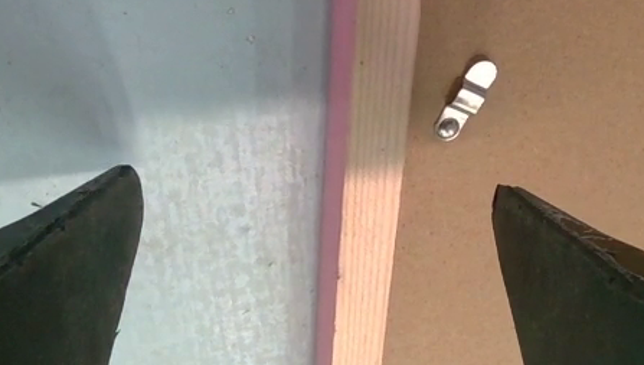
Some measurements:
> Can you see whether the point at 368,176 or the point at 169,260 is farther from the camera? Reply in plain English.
The farther one is the point at 169,260.
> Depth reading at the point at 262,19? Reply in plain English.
Somewhere near 0.147 m.
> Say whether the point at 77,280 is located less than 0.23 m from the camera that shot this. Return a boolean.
True
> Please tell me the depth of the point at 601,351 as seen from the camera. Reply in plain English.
0.095 m or so.
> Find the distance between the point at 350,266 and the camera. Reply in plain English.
Roughly 0.164 m from the viewpoint.
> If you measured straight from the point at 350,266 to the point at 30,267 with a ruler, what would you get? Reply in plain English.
Approximately 0.086 m.
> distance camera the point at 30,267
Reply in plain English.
That's 0.096 m.
